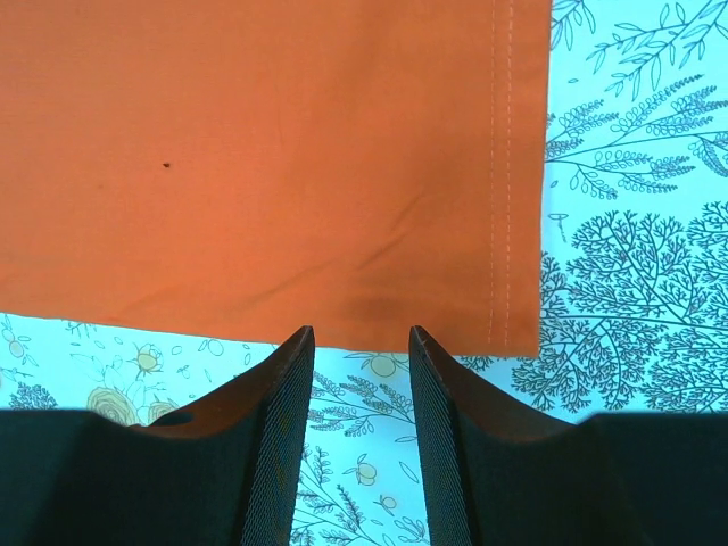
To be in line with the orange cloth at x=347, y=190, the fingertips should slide 6 mm to the left.
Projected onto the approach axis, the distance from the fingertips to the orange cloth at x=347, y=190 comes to 66 mm.
